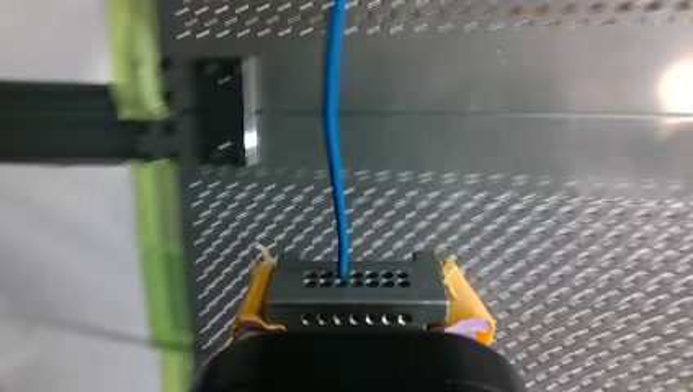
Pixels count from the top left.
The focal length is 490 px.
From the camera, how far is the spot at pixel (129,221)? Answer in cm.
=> Roughly 52.8 cm from the viewpoint.
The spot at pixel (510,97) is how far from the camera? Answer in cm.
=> Somewhere near 40.8 cm.
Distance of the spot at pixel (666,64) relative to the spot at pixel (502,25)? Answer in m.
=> I'd say 0.126 m.
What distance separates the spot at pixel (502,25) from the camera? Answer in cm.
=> The spot at pixel (502,25) sits about 39.5 cm away.
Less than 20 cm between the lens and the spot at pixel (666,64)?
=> No
